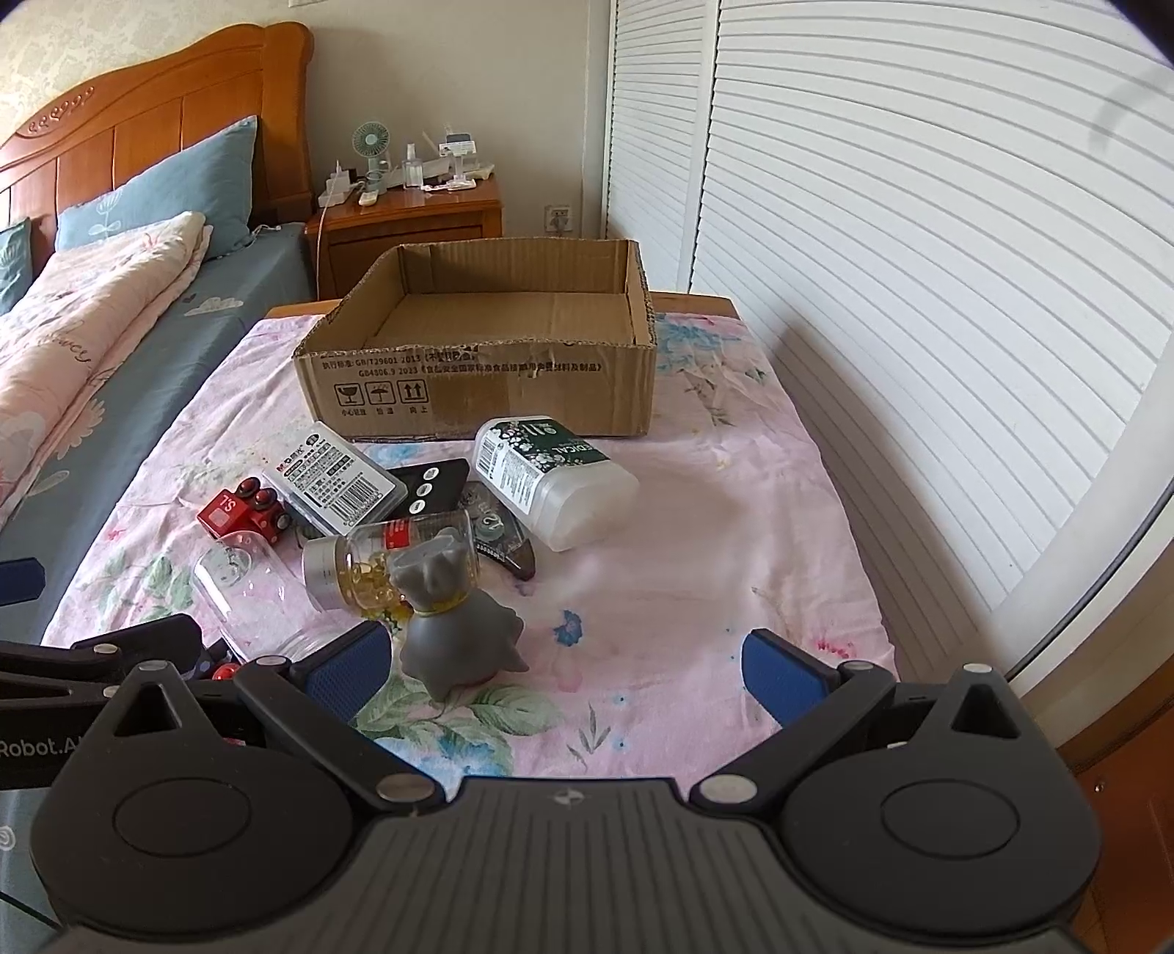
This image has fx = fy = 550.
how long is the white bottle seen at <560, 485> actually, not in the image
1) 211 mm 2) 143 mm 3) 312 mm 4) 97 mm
4)
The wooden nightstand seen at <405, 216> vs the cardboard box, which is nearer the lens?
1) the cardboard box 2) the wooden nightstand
1)
